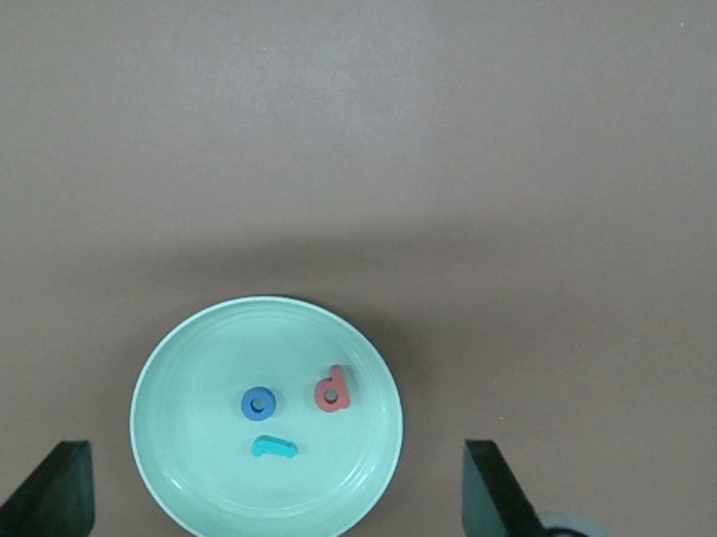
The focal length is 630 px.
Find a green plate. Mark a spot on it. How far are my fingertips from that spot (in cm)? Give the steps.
Where the fingertips would meet: pixel (279, 454), depth ≈ 16.4 cm
Green plate: pixel (272, 502), depth ≈ 48.0 cm
Ahead = object depth - fingertip depth = 48.0 - 16.4 = 31.6 cm
Right of the fingertips ≈ -2.5 cm
Down from the fingertips ≈ 15.7 cm
Straight-line distance = √(ahead² + right² + down²) = √(31.6² + (-2.5)² + 15.7²) = 35.4 cm
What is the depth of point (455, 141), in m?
0.460
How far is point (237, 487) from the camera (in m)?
0.479
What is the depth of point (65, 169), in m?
0.459
